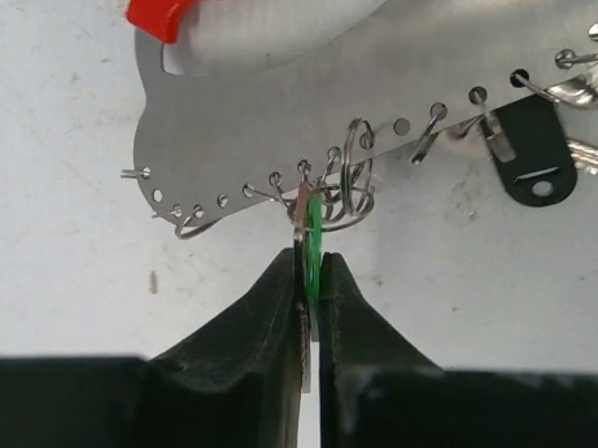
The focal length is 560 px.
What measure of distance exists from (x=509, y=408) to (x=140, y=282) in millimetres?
235

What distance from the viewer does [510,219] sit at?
0.576 ft

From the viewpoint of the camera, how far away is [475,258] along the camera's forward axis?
0.613 feet

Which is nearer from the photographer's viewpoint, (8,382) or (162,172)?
(8,382)

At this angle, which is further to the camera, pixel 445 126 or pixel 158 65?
pixel 158 65

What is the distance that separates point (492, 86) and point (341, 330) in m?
0.071

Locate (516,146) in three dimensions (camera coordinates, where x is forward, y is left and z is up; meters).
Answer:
(0.147, -0.059, 0.021)

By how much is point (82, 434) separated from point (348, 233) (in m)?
0.171

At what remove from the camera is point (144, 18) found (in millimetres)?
177

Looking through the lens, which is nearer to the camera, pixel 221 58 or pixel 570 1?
pixel 570 1

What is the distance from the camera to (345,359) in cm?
7.9

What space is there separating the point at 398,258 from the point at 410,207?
2.1 cm

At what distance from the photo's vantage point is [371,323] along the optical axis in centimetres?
9.4

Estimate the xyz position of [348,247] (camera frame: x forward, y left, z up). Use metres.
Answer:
(0.203, -0.018, -0.009)

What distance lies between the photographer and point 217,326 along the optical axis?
9.4 centimetres

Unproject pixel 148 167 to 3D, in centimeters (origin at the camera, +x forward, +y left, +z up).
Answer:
(18.1, 4.8, 1.8)

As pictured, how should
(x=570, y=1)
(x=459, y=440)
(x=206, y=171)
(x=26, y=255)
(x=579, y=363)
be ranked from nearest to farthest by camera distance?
(x=459, y=440)
(x=570, y=1)
(x=206, y=171)
(x=579, y=363)
(x=26, y=255)

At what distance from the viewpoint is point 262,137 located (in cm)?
15.8

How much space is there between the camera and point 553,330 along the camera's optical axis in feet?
0.622

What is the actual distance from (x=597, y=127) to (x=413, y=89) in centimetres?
6.0

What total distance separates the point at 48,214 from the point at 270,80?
143 millimetres

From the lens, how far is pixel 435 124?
0.134 m

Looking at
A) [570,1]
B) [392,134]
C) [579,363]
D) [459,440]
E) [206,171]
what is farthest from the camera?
[579,363]
